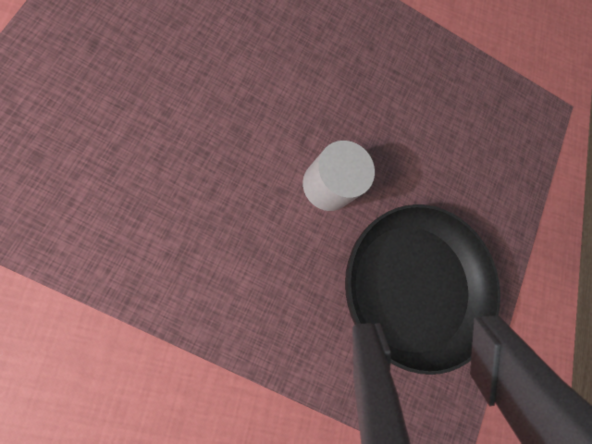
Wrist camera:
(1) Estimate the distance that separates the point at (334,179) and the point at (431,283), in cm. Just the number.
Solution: 11.7
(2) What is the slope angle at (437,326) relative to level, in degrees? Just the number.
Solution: 0
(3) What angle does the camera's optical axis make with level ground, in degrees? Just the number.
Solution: 71
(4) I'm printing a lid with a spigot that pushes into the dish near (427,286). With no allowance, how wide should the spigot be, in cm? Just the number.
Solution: 11.6
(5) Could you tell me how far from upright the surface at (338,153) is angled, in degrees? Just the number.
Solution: 90
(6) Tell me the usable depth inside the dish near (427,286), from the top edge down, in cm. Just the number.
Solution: 2.0
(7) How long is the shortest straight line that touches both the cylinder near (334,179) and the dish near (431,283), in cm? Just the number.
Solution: 2.1
